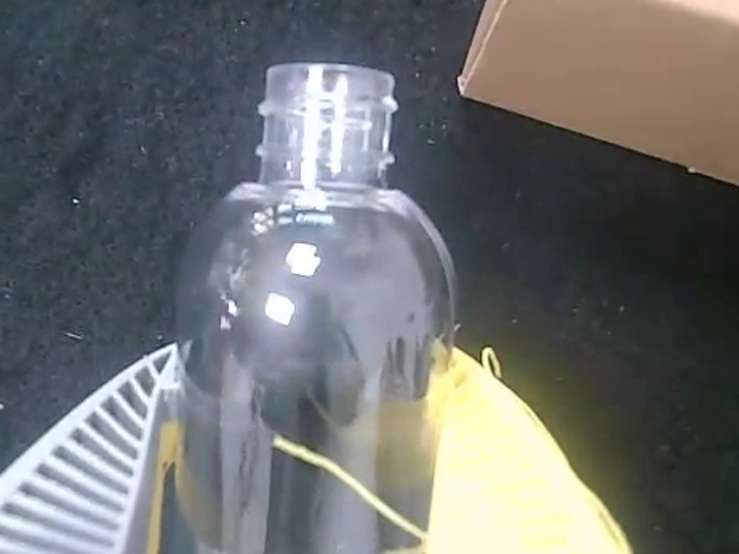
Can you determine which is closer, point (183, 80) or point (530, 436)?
point (530, 436)

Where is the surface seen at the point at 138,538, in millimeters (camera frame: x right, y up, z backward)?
(-29, -32, -88)

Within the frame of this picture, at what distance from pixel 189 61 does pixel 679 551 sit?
0.464 ft

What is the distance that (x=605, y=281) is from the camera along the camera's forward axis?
15.5cm

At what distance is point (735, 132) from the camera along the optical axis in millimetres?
136

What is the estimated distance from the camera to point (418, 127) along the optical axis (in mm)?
160

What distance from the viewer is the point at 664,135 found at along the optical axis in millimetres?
147

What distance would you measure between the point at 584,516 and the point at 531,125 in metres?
0.092

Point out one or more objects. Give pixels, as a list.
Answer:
- clear bottle [323, 210]

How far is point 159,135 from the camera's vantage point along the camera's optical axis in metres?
0.157

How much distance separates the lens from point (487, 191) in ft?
0.518

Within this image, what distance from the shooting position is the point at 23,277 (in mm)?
150

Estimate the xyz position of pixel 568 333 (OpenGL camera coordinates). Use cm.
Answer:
(4.0, -1.1, -15.2)

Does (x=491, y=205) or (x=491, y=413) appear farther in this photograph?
(x=491, y=205)

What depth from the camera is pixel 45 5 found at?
16.3cm

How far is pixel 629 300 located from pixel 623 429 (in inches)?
1.02

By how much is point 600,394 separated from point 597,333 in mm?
12
